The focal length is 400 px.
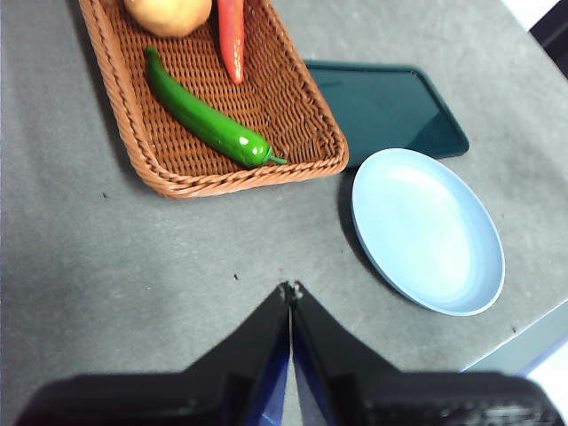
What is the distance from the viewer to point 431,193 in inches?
19.54

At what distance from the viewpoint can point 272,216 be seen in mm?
378

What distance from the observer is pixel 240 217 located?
363 millimetres

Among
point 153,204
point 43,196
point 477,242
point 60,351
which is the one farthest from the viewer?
point 477,242

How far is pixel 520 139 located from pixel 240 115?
500mm

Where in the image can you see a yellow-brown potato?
[169, 11]

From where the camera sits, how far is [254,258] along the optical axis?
1.146 ft

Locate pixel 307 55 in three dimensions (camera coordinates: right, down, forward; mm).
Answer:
(22, -206, 525)

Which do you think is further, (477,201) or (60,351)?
(477,201)

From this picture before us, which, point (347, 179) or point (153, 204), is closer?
point (153, 204)

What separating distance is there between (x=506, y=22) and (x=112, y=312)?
1.003 metres

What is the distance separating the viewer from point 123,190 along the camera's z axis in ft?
1.077

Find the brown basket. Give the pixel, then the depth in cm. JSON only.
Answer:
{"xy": [132, 132], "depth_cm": 28.8}

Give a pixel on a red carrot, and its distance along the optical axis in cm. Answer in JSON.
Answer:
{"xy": [231, 36], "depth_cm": 41.0}

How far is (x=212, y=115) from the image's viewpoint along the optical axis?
1.151 ft

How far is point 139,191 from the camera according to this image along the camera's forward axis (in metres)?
0.334

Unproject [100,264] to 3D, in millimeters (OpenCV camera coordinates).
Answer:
(-138, 37, 294)

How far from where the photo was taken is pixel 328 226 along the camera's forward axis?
1.321ft

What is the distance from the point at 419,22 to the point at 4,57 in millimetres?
632

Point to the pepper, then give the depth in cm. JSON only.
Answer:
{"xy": [206, 115], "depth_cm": 35.0}

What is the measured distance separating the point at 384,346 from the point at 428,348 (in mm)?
50
